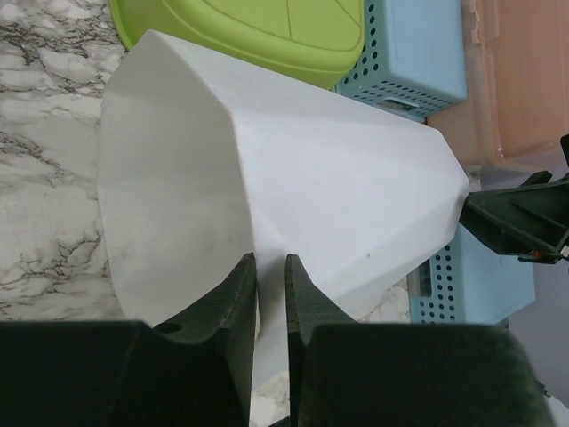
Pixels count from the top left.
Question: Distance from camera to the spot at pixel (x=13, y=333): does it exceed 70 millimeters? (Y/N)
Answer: N.

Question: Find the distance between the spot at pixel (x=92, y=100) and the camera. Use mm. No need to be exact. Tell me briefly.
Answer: 291 millimeters, roughly.

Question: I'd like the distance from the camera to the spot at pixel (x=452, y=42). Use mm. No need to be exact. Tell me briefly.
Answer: Depth: 505 millimeters.

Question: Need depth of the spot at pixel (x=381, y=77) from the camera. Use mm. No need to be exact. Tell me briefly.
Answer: The spot at pixel (x=381, y=77) sits about 424 millimeters away.

